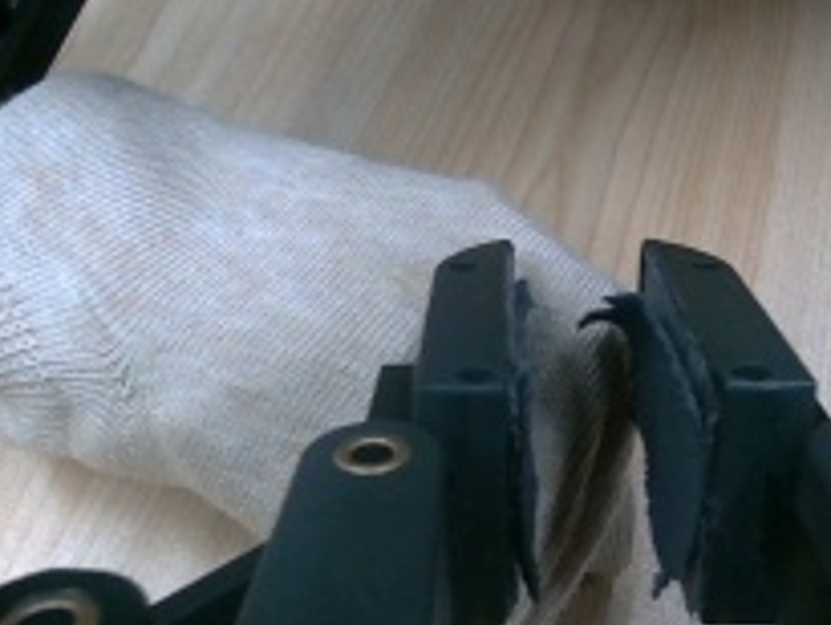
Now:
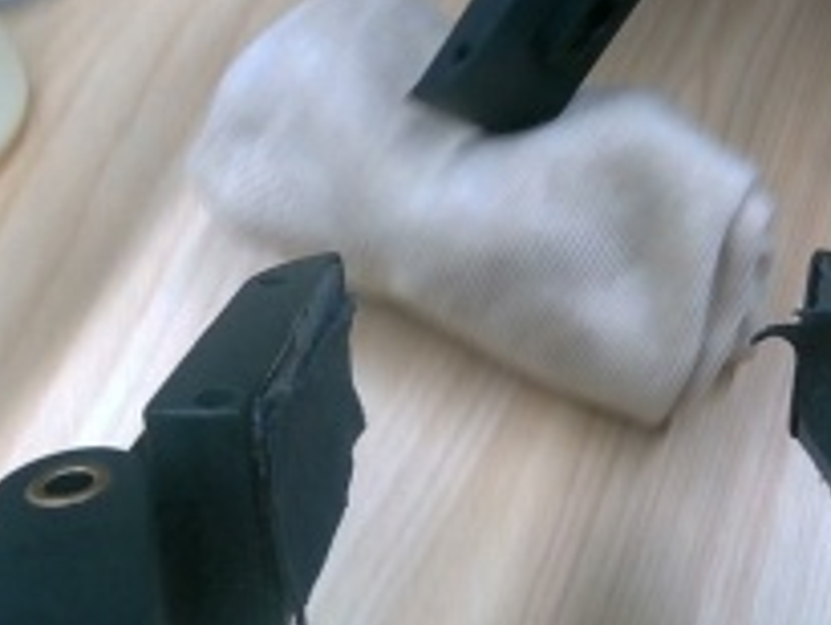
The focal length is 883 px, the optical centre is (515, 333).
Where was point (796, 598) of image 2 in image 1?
out of view
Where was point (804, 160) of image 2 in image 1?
hidden
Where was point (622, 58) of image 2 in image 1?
[458, 160]
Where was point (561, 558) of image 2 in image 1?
out of view
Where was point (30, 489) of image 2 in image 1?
on the gripper
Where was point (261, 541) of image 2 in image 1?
on the gripper
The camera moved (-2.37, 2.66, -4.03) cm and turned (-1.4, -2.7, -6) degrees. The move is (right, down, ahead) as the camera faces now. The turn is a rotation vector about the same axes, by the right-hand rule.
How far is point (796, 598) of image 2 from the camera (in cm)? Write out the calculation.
Same point in image 1: out of view, so can't triangulate
Estimated depth: about 13.6 cm
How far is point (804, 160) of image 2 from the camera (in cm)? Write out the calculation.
Same point in image 1: hidden, so can't triangulate
Estimated depth: about 18.4 cm
